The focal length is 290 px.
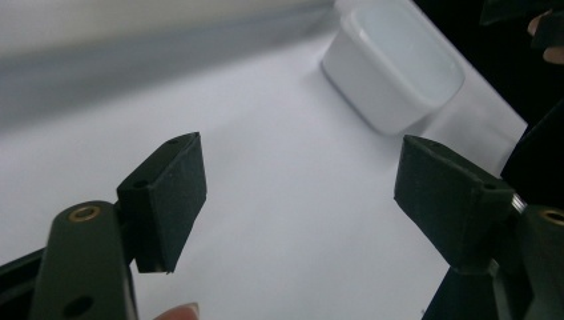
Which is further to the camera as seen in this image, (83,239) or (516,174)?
(516,174)

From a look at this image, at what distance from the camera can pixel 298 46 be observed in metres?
0.317

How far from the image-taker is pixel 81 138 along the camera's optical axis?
0.184 m

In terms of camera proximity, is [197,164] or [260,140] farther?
[260,140]

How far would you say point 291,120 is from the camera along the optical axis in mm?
265

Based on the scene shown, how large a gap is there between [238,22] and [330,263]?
24.1cm

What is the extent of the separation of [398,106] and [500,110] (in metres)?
0.312

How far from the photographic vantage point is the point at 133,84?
0.215 metres

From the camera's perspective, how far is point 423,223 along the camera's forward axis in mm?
94

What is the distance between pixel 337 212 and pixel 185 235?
0.561 ft

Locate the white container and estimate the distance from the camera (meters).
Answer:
[399,67], 0.253 meters

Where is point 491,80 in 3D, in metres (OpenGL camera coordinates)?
(0.358, 0.136, -0.490)

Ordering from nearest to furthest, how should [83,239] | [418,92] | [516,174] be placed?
[83,239] < [418,92] < [516,174]

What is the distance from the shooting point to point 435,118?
0.368 meters

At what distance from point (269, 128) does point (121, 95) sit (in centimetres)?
11.5

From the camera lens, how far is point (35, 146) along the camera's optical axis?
6.71 inches

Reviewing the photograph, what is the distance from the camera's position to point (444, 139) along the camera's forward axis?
1.162 feet

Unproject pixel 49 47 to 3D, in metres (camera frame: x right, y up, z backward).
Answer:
(-0.154, 0.075, -0.189)
